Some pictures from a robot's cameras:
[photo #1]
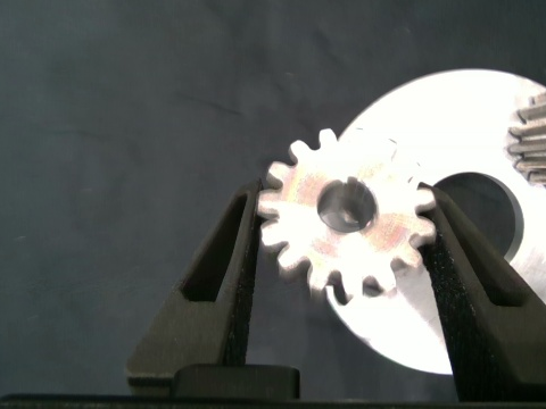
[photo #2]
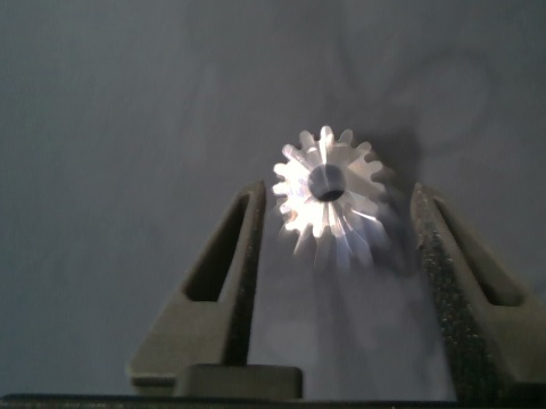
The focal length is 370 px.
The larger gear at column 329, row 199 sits 15.7 cm from the camera.
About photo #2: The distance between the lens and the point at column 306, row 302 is 20.7 cm.
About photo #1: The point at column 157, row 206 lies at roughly 17.6 cm from the camera.
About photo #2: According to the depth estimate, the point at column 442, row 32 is 17.5 cm from the camera.
